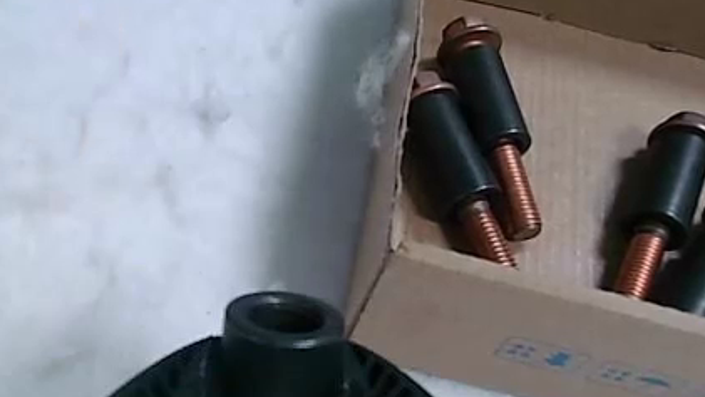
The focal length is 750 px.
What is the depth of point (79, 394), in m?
0.174
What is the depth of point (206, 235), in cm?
19.9
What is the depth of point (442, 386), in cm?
18.8
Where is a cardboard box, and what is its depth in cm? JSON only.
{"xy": [638, 9], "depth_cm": 25.3}
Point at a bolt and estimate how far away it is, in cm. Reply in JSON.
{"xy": [468, 52], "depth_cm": 22.7}
